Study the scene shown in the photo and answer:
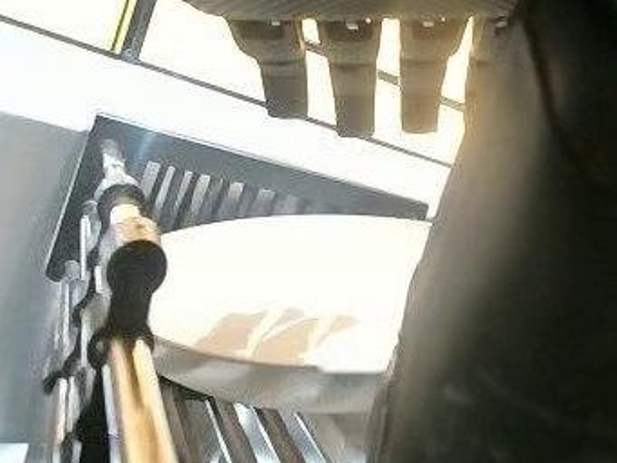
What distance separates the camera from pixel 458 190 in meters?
0.060

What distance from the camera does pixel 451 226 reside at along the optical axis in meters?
0.061

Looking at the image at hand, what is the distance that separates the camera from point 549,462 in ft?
0.196

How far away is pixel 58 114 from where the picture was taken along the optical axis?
0.941 feet

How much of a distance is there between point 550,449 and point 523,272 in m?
0.021

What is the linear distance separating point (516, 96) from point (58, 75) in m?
0.291

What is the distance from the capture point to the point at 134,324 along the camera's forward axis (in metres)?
0.113

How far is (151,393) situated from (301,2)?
0.069 m

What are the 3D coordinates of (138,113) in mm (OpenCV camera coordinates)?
(-88, -63, 302)

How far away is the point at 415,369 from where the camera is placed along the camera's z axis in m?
0.071

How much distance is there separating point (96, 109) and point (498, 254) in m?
0.279

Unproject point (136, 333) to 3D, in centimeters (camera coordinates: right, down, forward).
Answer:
(-3.2, 1.9, 11.3)

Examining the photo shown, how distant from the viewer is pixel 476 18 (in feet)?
0.254

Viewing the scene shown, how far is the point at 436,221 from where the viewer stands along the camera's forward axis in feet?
0.217

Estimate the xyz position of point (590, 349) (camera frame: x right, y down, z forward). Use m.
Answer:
(0.027, 0.011, 0.050)

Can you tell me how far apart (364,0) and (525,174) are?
0.035 meters

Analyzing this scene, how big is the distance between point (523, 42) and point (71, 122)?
0.275m

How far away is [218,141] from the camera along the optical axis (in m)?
0.308
